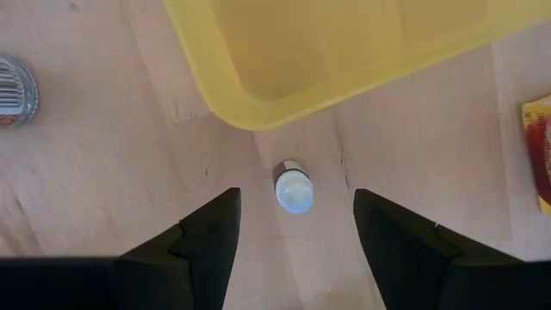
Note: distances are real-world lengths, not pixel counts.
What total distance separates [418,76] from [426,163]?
0.167ft

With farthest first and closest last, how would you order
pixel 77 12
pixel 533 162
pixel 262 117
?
pixel 533 162
pixel 77 12
pixel 262 117

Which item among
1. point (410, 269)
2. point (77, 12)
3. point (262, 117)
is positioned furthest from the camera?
point (77, 12)

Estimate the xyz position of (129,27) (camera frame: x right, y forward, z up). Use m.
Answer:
(-0.076, 0.146, 0.066)

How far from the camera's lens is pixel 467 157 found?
0.165m

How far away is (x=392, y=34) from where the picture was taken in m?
0.151

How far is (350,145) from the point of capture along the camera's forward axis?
16.2cm

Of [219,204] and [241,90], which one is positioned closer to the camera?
[219,204]

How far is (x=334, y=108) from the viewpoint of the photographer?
15.7 centimetres

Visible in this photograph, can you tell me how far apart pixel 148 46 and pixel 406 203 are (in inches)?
6.81

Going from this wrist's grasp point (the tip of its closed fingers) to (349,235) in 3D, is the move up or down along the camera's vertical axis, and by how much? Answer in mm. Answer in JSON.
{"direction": "down", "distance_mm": 32}

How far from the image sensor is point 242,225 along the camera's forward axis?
16.8cm

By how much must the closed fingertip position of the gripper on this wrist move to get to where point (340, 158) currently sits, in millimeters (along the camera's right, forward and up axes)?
(28, 53, 16)

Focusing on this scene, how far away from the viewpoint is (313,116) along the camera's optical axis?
0.518ft

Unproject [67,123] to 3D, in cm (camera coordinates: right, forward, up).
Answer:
(-11.4, 15.4, 1.7)

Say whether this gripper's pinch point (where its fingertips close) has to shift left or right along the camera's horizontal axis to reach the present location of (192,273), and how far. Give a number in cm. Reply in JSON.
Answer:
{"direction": "left", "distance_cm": 2.8}

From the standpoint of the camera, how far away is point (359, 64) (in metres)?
0.153

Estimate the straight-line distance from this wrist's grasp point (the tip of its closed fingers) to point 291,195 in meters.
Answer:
0.014

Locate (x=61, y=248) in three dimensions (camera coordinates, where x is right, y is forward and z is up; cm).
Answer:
(-12.8, 16.7, -5.7)

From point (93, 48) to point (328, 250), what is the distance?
176mm

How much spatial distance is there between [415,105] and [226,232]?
131mm

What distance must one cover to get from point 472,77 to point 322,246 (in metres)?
0.131

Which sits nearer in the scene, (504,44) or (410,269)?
(410,269)

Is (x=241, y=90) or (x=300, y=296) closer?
(x=241, y=90)

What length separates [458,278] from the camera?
55 millimetres

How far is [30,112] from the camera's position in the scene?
14.7 cm
